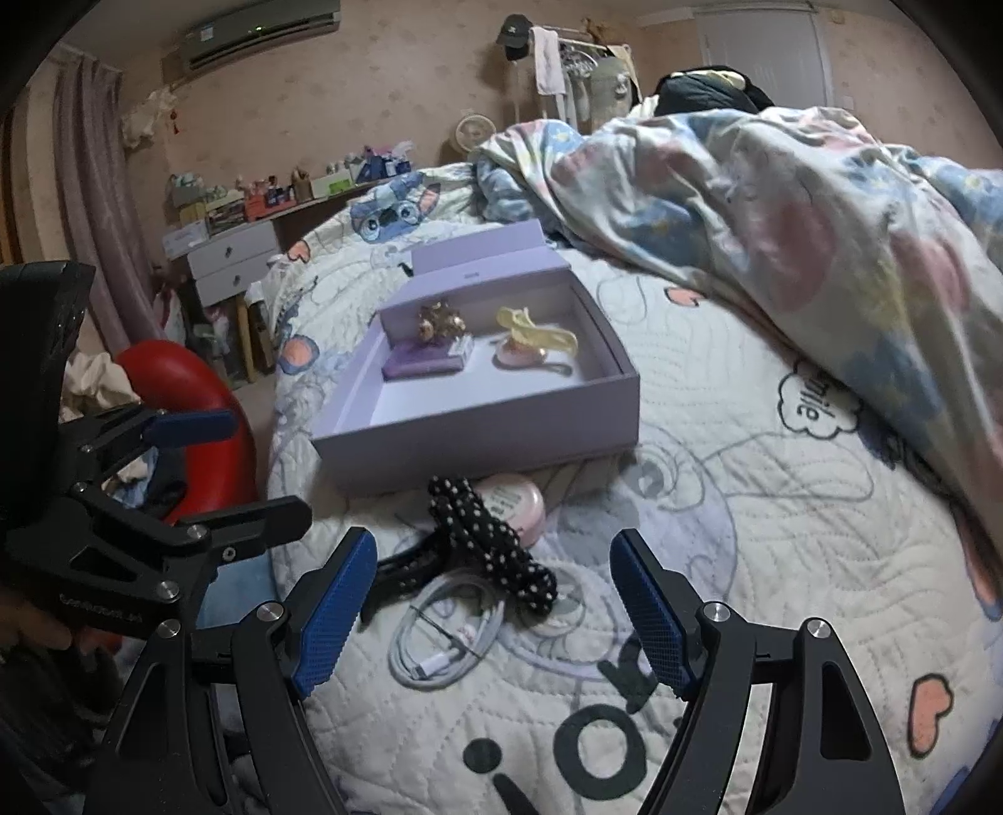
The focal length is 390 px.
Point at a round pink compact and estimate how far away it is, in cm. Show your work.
Position in the image: (513, 499)
Endpoints: (491, 476), (542, 530)
Span in the image = sqrt((542 - 491)^2 + (530 - 476)^2) = 74 px
Real span ≈ 4.7 cm
Distance = focal length * real span / span in the image = 390 * 4.7 / 74 = 24.8 cm
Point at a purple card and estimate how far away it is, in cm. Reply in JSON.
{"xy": [412, 358], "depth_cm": 38.6}
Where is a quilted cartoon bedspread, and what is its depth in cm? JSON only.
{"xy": [795, 499], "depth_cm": 20.3}
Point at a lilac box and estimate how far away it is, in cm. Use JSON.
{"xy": [482, 420], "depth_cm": 23.6}
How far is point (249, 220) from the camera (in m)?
1.35
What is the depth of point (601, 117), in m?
1.41
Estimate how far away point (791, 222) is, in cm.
26.6
